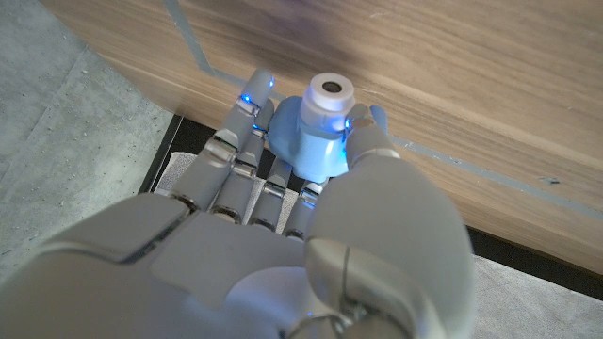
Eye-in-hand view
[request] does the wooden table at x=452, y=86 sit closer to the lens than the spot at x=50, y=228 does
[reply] yes
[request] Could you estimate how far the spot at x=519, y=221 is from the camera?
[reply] 35.9 cm
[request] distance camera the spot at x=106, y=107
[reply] 40.3 cm
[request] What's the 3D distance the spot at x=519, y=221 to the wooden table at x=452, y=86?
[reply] 35.7 cm
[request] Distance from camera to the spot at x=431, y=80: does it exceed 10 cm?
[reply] yes
